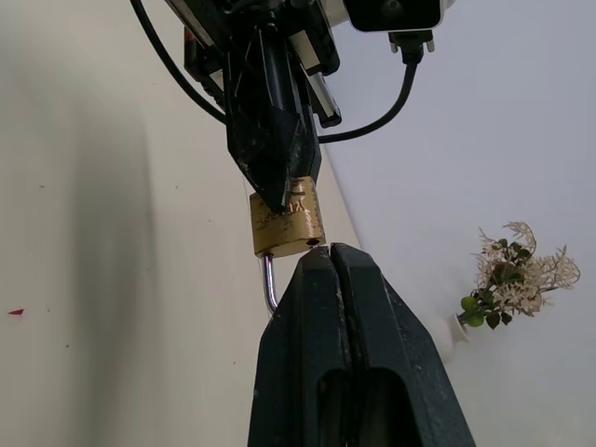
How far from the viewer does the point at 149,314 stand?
22.9cm

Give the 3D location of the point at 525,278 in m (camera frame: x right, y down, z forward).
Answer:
(0.351, 0.084, 0.549)

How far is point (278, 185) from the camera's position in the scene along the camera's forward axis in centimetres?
12.0

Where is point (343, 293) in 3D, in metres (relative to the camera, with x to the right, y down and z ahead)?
(0.010, 0.014, 0.073)

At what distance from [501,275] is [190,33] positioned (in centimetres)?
57.6

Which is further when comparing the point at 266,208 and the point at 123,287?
the point at 123,287

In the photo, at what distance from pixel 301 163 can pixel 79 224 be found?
155 mm

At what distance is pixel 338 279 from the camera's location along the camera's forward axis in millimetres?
75

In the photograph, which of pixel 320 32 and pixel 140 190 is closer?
pixel 320 32

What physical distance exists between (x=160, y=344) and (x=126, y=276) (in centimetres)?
4.7

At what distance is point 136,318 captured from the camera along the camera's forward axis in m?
0.219

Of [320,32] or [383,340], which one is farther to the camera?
[320,32]

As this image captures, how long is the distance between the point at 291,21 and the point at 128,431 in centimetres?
20.4

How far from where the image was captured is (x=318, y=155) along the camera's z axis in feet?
0.455

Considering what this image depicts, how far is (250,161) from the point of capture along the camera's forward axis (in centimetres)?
12.5

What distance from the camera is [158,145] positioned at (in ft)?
1.031

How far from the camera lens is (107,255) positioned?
22.1 centimetres

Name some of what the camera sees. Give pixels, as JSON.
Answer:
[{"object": "shackle", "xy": [267, 286]}]
